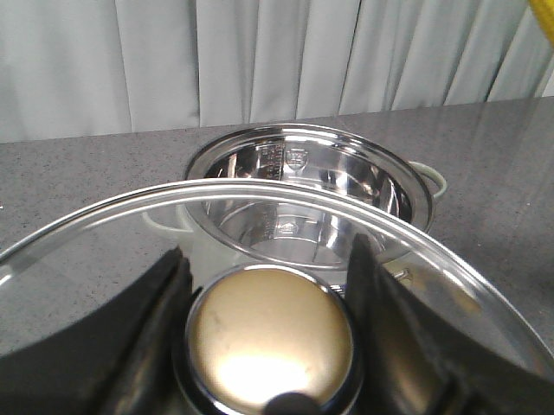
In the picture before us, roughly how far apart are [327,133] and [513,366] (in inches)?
17.02

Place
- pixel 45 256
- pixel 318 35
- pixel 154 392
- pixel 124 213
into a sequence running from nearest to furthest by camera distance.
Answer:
pixel 154 392 < pixel 45 256 < pixel 124 213 < pixel 318 35

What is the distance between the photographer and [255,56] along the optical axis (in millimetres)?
728

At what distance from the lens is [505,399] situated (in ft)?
0.20

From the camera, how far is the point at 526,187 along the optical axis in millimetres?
690

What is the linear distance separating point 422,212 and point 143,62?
1.631ft

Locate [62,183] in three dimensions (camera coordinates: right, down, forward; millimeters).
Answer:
(-302, -6, 600)

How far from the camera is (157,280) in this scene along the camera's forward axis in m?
0.10

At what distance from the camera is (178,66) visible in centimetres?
69.4

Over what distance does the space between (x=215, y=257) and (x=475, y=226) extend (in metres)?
0.41

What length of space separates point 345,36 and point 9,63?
536 mm

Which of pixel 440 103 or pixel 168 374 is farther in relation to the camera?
pixel 440 103

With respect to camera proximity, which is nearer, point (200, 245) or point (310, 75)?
point (200, 245)

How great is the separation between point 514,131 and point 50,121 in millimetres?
860

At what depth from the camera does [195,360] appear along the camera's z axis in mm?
92

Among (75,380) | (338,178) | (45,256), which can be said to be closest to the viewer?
(75,380)

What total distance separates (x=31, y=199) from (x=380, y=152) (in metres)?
0.45

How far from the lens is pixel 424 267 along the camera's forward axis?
178mm

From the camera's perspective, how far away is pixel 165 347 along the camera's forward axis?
0.09 meters

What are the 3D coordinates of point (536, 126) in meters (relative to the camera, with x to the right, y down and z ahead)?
(0.539, -0.129, 0.894)

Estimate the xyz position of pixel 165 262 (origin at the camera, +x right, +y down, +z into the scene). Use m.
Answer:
(-0.028, 0.019, 0.106)

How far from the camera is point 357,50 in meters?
0.79
